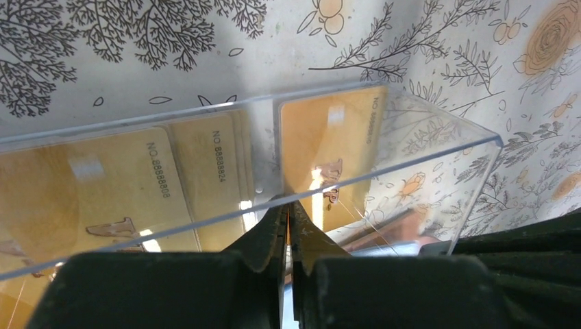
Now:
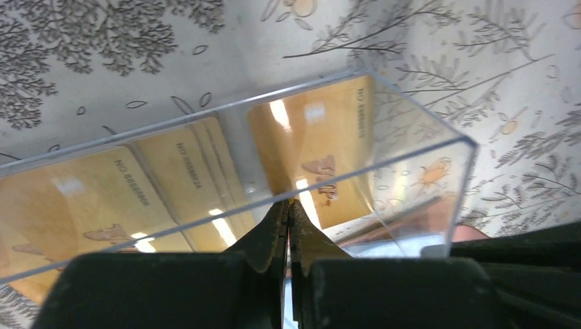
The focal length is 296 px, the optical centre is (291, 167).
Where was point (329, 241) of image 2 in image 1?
on the gripper
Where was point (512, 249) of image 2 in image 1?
moved
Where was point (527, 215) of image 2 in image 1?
[472, 227]
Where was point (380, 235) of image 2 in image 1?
[362, 244]
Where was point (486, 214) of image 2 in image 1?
[442, 226]
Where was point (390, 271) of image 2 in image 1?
on the gripper
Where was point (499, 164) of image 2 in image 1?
[458, 180]
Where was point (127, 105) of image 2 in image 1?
[151, 100]
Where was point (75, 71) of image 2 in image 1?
[102, 58]
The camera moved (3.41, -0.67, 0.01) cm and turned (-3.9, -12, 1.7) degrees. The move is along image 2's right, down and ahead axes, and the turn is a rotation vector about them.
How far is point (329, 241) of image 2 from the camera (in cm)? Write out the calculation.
Same point in image 1: it moves with the camera, so can't triangulate
Depth ≈ 8.9 cm
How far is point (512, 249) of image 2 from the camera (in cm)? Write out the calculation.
Same point in image 1: it moved, so can't triangulate
Depth ≈ 9.5 cm
